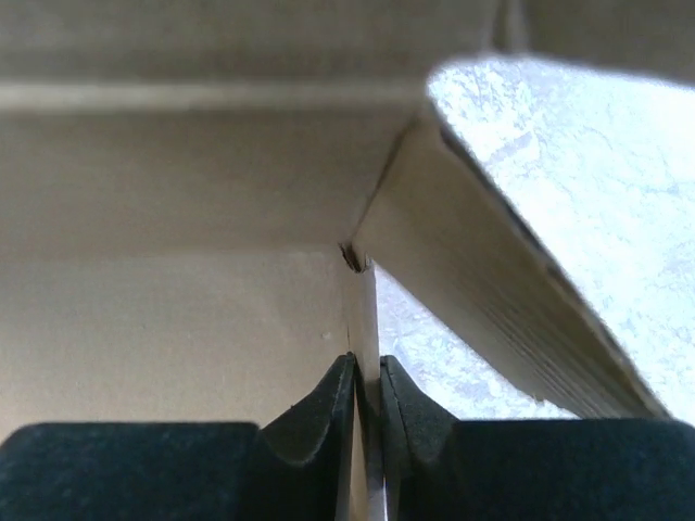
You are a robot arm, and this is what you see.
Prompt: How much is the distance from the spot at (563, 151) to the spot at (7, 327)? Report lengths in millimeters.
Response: 210 mm

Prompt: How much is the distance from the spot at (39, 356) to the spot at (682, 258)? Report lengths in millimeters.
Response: 247 mm

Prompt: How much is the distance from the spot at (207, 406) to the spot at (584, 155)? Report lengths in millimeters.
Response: 169 mm

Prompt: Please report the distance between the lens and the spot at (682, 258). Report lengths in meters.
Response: About 0.181 m.

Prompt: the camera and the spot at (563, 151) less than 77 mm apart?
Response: No

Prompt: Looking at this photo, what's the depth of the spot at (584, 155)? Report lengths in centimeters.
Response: Its depth is about 17.2 cm.

